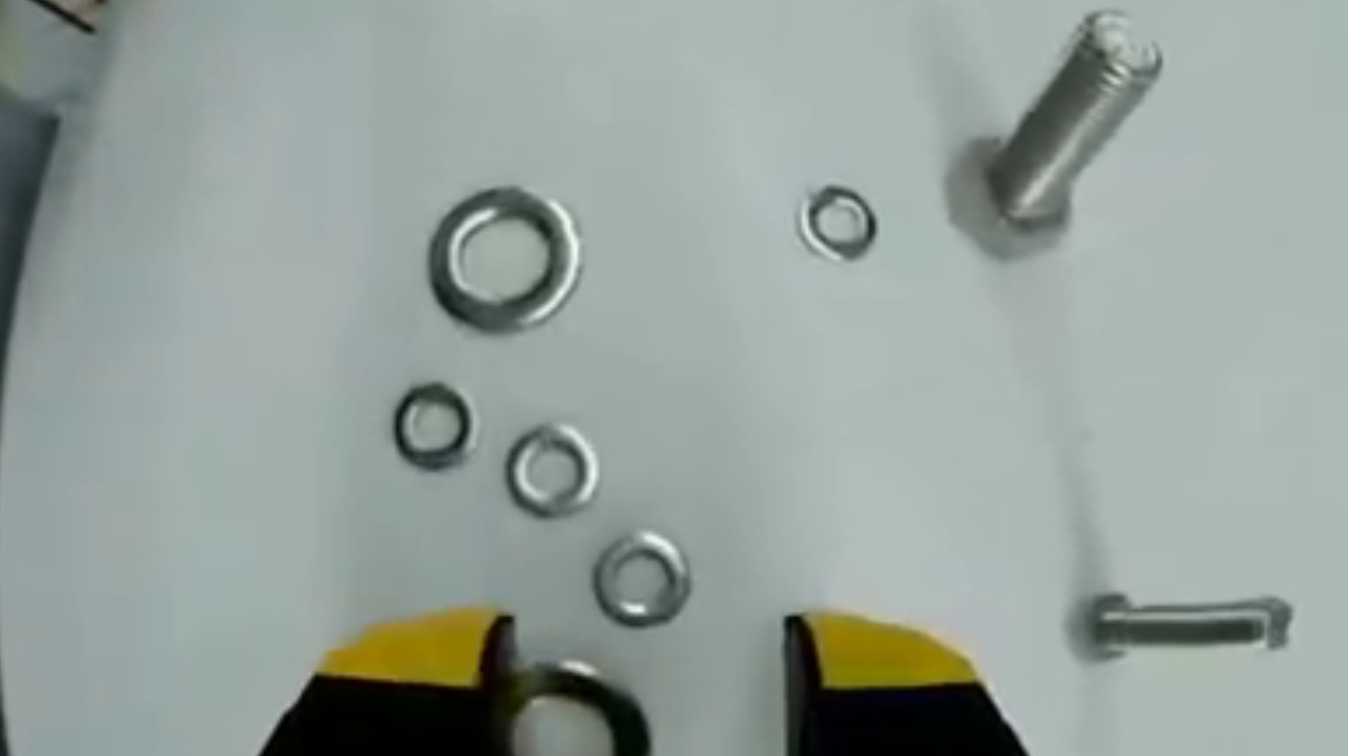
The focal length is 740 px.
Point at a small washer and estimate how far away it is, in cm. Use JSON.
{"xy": [638, 551], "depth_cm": 14.5}
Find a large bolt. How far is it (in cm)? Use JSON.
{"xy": [1104, 71], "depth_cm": 11.3}
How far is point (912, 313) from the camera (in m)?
0.163
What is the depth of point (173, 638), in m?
0.139
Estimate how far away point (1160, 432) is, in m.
0.147
